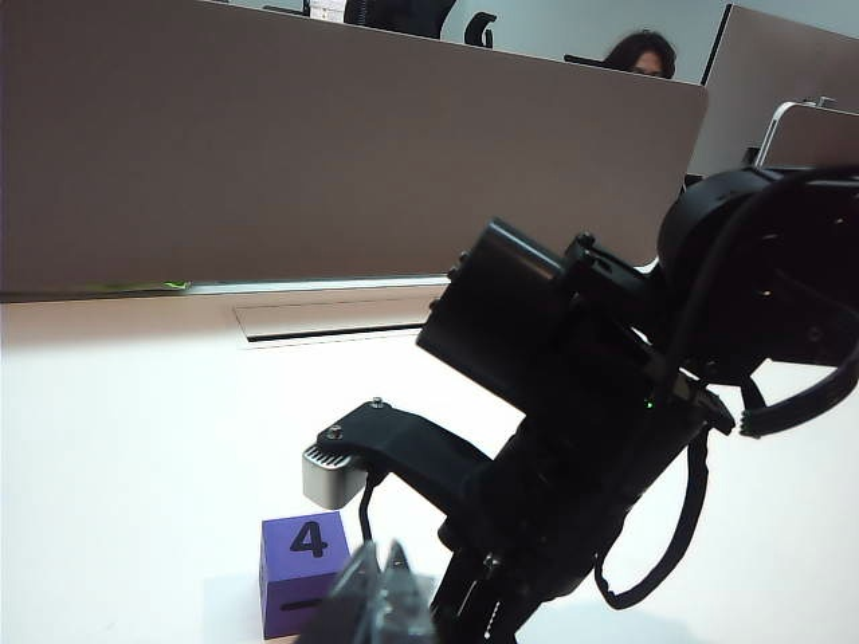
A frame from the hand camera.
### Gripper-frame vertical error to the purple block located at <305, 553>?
down: 22.8 centimeters

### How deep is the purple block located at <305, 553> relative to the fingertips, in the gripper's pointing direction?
19.6 centimeters

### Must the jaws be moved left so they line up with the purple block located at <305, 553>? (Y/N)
Y

